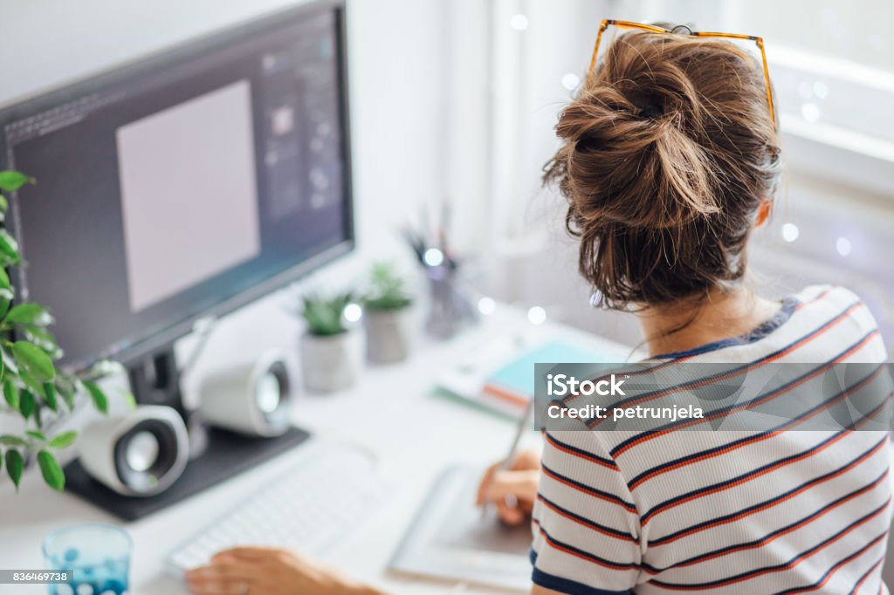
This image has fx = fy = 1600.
How far is the white keyboard near [295, 508] from me, looking through this camera?
Answer:
160 cm or so.
